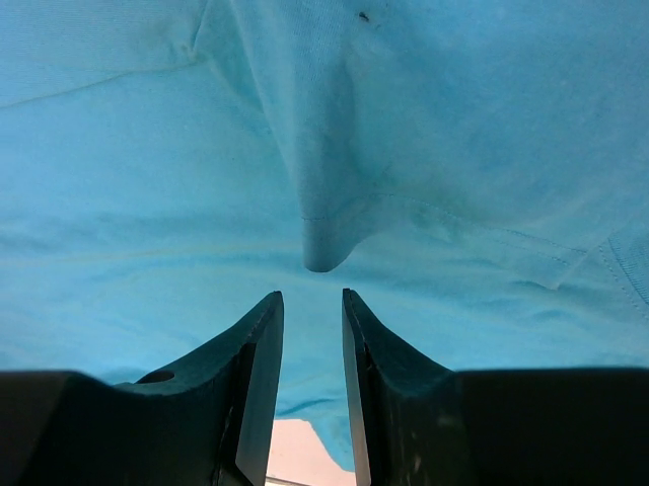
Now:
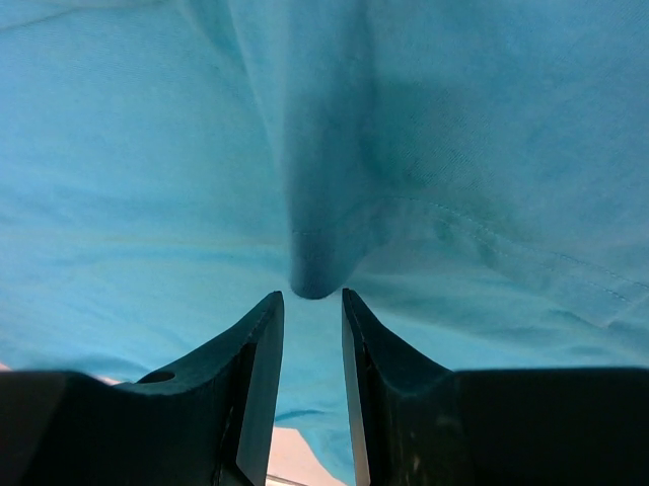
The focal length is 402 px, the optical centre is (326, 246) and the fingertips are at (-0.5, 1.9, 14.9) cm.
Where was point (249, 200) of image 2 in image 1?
[264, 209]
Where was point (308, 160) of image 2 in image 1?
[313, 166]
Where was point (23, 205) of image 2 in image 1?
[66, 231]
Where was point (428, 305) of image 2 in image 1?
[415, 286]
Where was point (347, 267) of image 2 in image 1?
[345, 248]
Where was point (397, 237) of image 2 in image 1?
[382, 226]
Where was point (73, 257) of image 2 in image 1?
[105, 274]
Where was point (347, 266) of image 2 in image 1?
[345, 247]
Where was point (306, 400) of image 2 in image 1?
[317, 389]
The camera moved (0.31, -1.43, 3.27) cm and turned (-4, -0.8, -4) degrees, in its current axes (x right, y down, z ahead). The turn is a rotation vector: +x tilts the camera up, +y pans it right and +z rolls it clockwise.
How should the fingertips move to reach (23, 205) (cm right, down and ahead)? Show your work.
In image 1: (66, 231)
Lens distortion: small
Corrected for the turn = (66, 231) rotated by (4, 0.8, 4) degrees = (75, 185)
Shift in x = 75 − 23 = 52 px
Pixels from centre = 75 − 326 = -251 px
Depth = (focal length × move right − pixels from centre × move ahead) / shift = (402 × 0.31 − (-251) × 3.27) / 52 = (124.62 − (-820.77)) / 52 = 945.39 / 52 = 18.2 cm
Right of the camera ≈ -13.9 cm
Down from the camera ≈ -1.9 cm
Offset = (right, down, depth) − fingertips = (-13.9, -1.9, 18.2) − (-0.5, 1.9, 14.9) = (-13.4, -3.8, 3.3) cm
Between the fingers? no
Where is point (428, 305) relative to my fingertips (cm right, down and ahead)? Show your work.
In image 1: (415, 286)
Lens distortion: small
Corrected for the turn = (415, 286) rotated by (4, 0.8, 4) degrees = (418, 264)
Shift in y = 264 − 305 = -41 px
Pixels from centre = 264 − 246 = 18 px
Depth = (focal length × move down − pixels from centre × move ahead) / shift = (402 × (-1.43) − 18 × 3.27) / (-41) = (-574.86 − 58.86) / (-41) = -633.72 / (-41) = 15.5 cm
Right of the camera = (x − centre x) × depth / focal length = (428 − 326) × 15.5 / 402 = 3.9 cm
Down from the camera = (y − centre y) × depth / focal length = (305 − 246) × 15.5 / 402 = 2.3 cm
Offset = (right, down, depth) − fingertips = (3.9, 2.3, 15.5) − (-0.5, 1.9, 14.9) = (4.4, 0.4, 0.6) cm
Between the fingers? maybe
